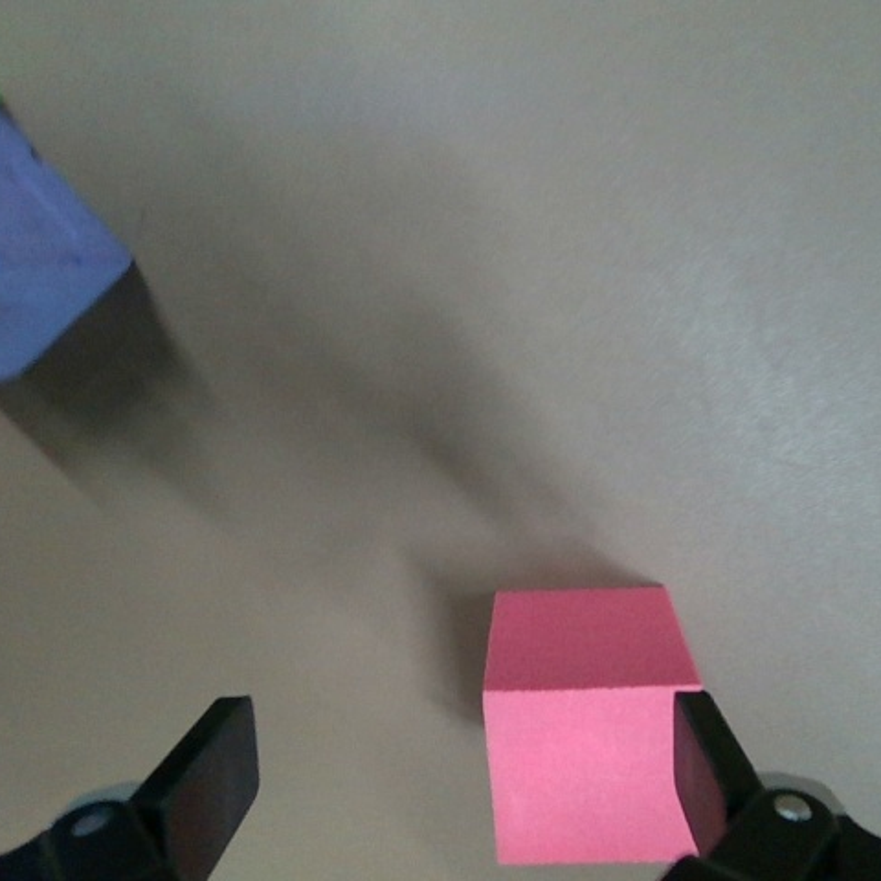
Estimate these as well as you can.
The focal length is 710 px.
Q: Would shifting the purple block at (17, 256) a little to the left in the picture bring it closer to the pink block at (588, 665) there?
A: no
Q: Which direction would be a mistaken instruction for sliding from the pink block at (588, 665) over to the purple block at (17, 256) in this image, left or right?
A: right
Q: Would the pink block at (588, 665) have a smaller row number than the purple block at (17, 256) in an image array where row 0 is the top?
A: no
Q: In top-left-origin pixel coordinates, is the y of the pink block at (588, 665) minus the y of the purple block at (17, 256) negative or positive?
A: positive
